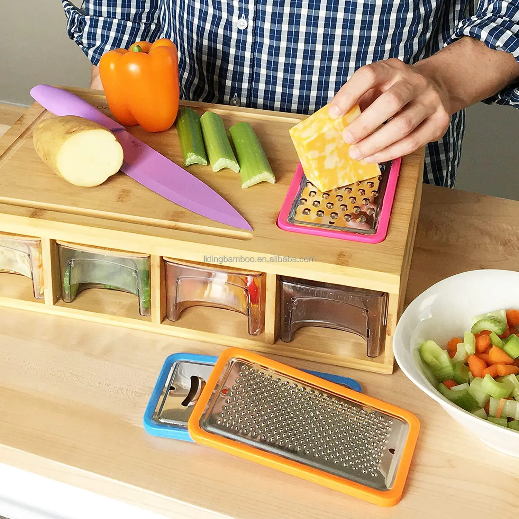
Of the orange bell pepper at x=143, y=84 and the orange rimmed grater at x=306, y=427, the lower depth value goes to the orange rimmed grater.
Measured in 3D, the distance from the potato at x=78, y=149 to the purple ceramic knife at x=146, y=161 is 0.076 meters.
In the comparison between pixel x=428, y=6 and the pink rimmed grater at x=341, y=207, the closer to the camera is the pink rimmed grater at x=341, y=207.
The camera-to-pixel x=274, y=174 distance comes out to 1.034 meters.
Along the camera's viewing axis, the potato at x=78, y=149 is 0.984 meters out.
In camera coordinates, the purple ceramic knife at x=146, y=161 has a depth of 1.031 meters.
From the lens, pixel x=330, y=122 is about 0.977 meters away.
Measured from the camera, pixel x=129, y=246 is 0.947 meters away.
